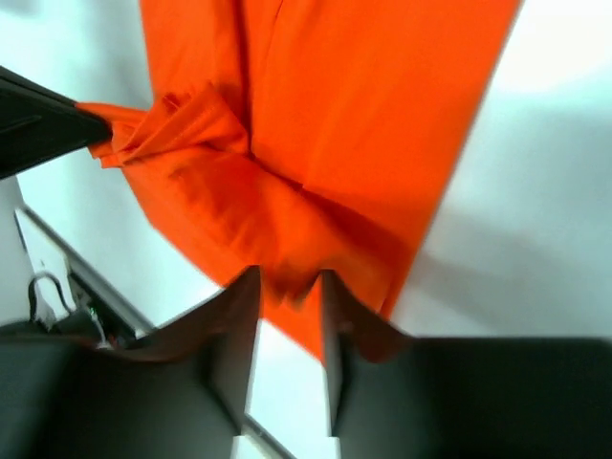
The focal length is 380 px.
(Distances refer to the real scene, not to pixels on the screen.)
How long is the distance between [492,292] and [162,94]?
0.255 m

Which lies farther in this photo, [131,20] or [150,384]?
[131,20]

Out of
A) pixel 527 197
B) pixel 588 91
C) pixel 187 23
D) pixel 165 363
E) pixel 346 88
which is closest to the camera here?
pixel 165 363

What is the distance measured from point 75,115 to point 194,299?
0.200 meters

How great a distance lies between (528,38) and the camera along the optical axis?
137 mm

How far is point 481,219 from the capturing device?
0.172m

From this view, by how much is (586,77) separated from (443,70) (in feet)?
0.167

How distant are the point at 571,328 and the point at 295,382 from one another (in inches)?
8.52

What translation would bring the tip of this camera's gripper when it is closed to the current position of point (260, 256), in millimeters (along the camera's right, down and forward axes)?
(-18, -5, 52)

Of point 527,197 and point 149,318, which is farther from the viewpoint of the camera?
point 149,318

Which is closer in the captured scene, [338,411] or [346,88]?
[338,411]

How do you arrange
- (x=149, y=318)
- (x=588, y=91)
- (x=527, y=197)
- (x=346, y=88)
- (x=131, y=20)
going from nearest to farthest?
(x=588, y=91)
(x=527, y=197)
(x=346, y=88)
(x=131, y=20)
(x=149, y=318)

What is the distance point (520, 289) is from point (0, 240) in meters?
0.863

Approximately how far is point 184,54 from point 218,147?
0.074 m

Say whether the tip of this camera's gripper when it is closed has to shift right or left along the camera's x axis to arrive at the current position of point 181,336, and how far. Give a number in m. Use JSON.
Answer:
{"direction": "left", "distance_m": 0.020}

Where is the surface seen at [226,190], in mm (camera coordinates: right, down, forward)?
(-47, -26, 218)

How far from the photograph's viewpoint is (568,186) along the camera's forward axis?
146 millimetres

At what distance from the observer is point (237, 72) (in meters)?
0.224

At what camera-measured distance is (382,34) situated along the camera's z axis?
167 mm

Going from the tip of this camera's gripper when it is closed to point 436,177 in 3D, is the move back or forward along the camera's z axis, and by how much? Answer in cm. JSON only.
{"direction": "forward", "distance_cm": 2.6}

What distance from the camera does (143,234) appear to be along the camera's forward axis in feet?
1.313

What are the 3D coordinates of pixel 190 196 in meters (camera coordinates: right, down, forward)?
(-0.067, -0.022, 0.217)

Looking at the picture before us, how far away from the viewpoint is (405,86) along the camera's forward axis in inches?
6.64

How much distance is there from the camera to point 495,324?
185 millimetres

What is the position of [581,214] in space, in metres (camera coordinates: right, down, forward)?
(0.109, -0.008, 0.146)

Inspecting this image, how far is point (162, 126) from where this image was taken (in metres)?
0.220

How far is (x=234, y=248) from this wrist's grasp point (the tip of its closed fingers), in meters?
0.068
